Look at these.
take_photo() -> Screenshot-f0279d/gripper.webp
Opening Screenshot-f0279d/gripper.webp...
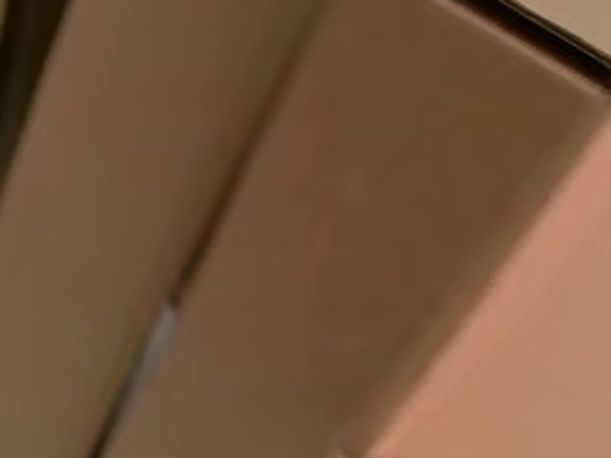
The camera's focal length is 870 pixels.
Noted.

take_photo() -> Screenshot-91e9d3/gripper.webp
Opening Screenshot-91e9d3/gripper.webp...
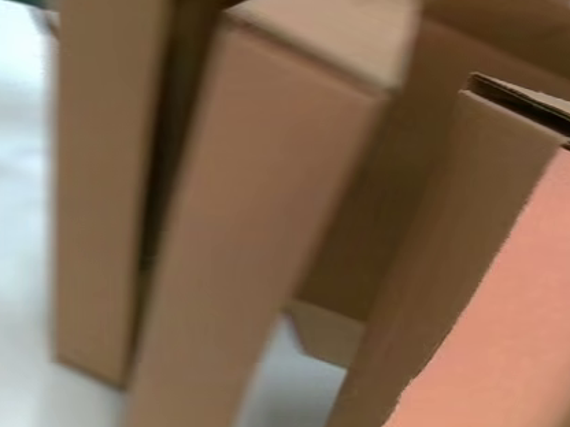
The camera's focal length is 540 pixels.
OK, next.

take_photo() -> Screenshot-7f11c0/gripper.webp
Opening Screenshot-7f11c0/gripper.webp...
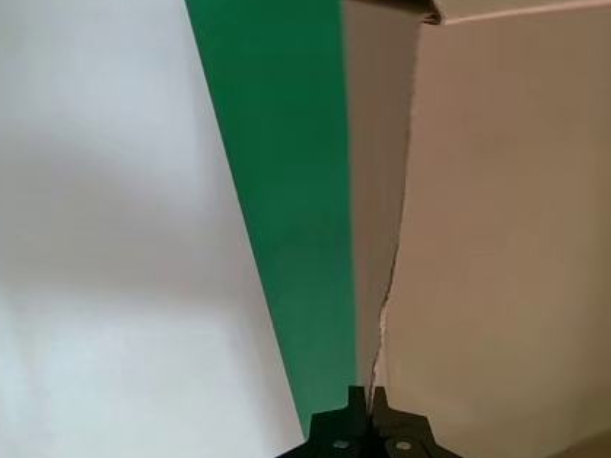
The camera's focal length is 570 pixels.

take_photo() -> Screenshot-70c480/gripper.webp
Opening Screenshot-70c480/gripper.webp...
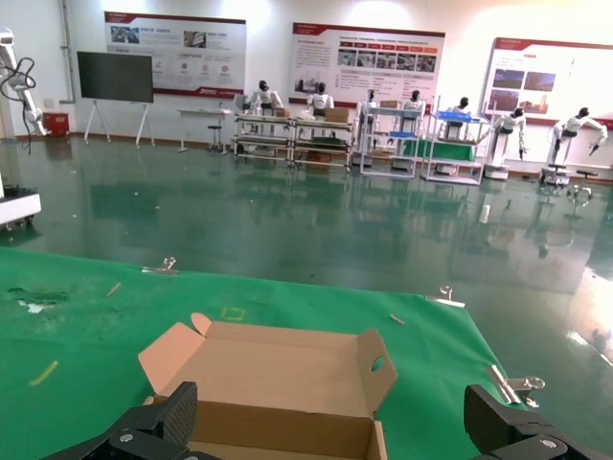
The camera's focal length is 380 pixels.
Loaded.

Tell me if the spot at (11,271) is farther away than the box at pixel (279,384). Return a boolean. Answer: true
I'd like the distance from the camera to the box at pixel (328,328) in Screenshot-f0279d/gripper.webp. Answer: about 7.1 in
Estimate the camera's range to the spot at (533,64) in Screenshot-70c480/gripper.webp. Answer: about 220.3 in
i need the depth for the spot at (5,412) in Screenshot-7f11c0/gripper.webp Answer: about 10.2 in
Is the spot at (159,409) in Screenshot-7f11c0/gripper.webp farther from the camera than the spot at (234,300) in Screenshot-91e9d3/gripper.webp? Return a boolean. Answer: true
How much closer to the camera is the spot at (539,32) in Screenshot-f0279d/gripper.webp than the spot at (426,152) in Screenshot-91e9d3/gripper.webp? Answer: 8.0 in
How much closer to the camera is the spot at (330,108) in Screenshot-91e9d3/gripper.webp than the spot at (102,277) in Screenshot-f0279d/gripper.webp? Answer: 2.5 in
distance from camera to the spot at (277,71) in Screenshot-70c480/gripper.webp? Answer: about 241.4 in
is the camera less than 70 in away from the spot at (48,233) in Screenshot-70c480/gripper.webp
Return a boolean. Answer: false
